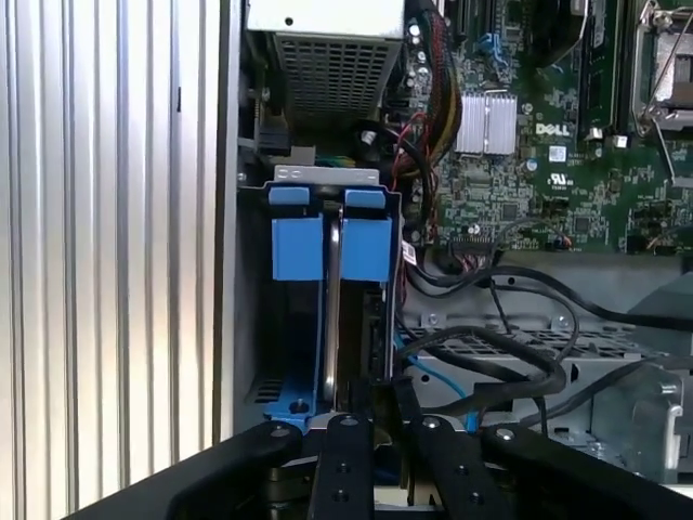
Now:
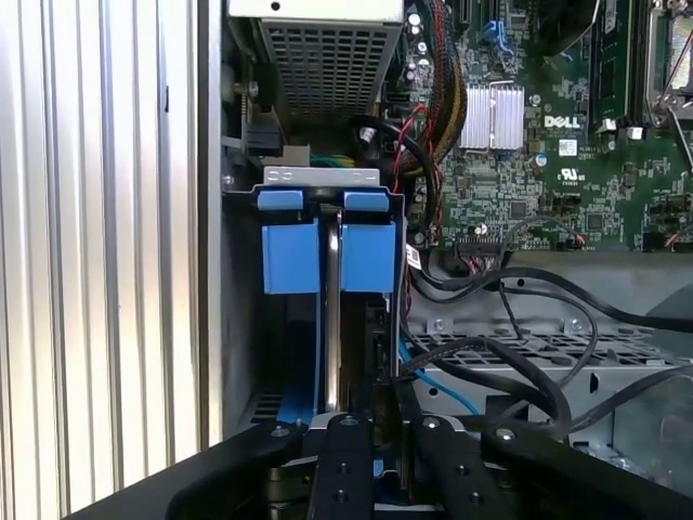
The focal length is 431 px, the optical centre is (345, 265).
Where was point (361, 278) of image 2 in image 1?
[360, 268]
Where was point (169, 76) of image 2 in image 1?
[181, 78]
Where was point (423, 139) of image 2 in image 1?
[421, 143]
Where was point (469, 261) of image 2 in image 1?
[462, 259]
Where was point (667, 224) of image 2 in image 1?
[650, 228]
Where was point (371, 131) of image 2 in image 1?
[372, 134]
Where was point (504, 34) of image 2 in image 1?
[499, 45]
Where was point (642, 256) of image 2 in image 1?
[626, 257]
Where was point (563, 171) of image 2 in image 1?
[553, 176]
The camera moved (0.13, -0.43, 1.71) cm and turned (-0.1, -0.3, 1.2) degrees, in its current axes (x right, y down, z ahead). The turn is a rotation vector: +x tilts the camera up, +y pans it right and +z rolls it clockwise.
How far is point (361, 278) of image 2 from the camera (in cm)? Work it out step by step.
Match in image 1: (360, 268)
Lens distortion: small
Corrected for the turn = (360, 268) rotated by (0.1, 0.3, -1.2) degrees = (362, 267)
Disparity in y = 267 - 278 = -11 px
Pixels from centre = 267 - 265 = 2 px
Depth = (focal length * move down - pixels from centre * move ahead) / disparity = (431 * (-0.43) - 2 * 1.71) / (-11) = (-185.33 - 3.42) / (-11) = -188.75 / (-11) = 17.2 cm
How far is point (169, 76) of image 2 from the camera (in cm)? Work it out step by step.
Match in image 1: (181, 78)
Lens distortion: small
Corrected for the turn = (181, 78) rotated by (0.1, 0.3, -1.2) degrees = (180, 81)
Disparity in x = 180 - 169 = 11 px
Pixels from centre = 180 - 345 = -165 px
Depth = (focal length * move right - pixels from centre * move ahead) / disparity = (431 * 0.13 - (-165) * 1.71) / 11 = (56.03 - (-282.15)) / 11 = 338.18 / 11 = 30.7 cm
